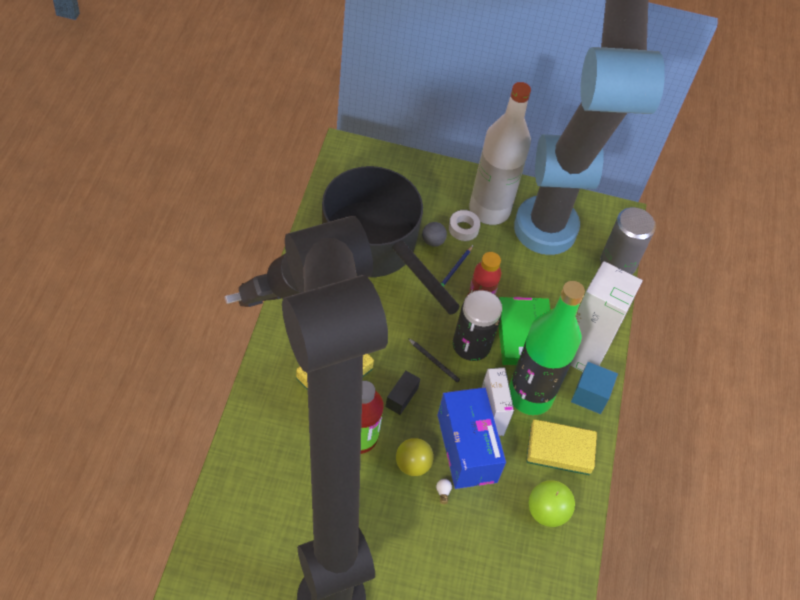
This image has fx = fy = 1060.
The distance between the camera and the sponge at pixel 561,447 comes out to 1.64 m.
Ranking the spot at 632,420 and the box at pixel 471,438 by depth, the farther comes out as the spot at 632,420.
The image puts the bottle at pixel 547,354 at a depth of 1.54 m.
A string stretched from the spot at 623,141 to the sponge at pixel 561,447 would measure 0.67 m.
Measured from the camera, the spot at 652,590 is 2.47 m away.
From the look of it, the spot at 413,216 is 1.85 m from the camera.
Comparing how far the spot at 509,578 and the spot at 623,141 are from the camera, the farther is the spot at 623,141.
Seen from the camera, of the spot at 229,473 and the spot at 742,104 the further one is the spot at 742,104.
